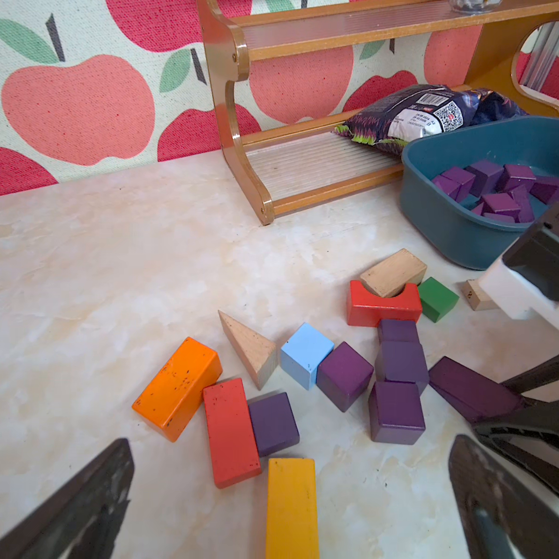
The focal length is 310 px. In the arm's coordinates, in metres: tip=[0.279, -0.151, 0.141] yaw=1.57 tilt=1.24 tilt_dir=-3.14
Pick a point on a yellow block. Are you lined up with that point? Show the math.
Yellow block: at (290, 508)
Where the gripper would land if lowered vertically: (291, 518)
Gap right in the image ≈ 0.000 m
Gap up in the image ≈ 0.004 m
Image right, in the arm's axes = (cos(yaw), sin(yaw)) = (cos(1.57), sin(1.57)) = (0.001, 1.000)
Image up, in the arm's axes = (-sin(yaw), cos(yaw)) = (-1.000, 0.001)
Move = gap right × image right + gap up × image up = 0.000 × (0.001, 1.000) + 0.004 × (-1.000, 0.001) = (-0.004, 0.000) m
New position = tip + move = (0.279, -0.151) + (-0.004, 0.000) = (0.275, -0.151) m
Distance to move = √((-0.004)² + 0.000²) = 0.004 m
Lined up (within 0.02 m)? 0.004 < 0.02, so yes
